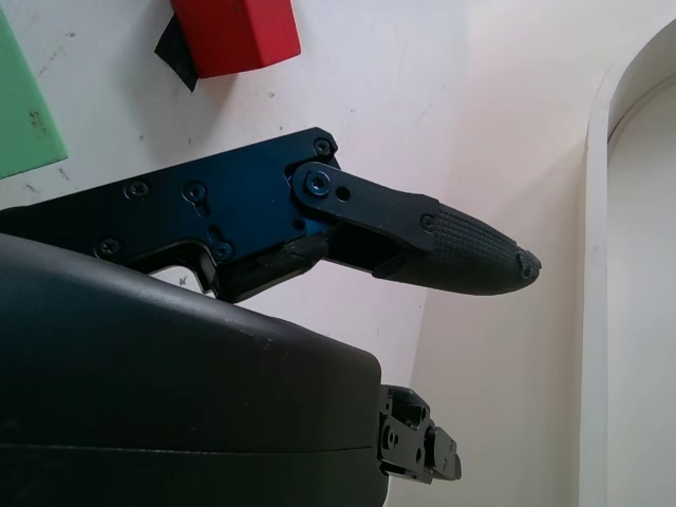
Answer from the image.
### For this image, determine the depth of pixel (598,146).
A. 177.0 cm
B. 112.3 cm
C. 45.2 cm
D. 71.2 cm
D

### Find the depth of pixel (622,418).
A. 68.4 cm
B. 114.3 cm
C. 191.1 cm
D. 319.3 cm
A

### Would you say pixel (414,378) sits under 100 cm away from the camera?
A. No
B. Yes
B

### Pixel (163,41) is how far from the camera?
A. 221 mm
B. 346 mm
A

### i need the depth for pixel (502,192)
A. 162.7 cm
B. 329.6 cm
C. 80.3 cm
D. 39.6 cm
C

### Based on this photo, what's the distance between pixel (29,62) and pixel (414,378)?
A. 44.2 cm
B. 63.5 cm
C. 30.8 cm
B

